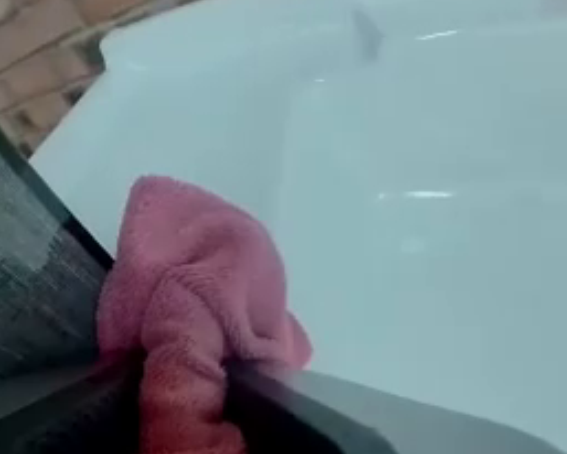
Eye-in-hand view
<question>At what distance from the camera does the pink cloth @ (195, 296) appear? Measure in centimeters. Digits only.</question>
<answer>10.2</answer>
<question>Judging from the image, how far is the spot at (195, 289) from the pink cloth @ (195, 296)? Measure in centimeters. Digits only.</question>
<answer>0.2</answer>
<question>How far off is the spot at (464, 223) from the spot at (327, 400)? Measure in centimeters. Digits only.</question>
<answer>21.9</answer>
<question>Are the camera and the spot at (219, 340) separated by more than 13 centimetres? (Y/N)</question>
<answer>N.</answer>
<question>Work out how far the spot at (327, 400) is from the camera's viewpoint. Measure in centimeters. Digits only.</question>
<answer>8.0</answer>
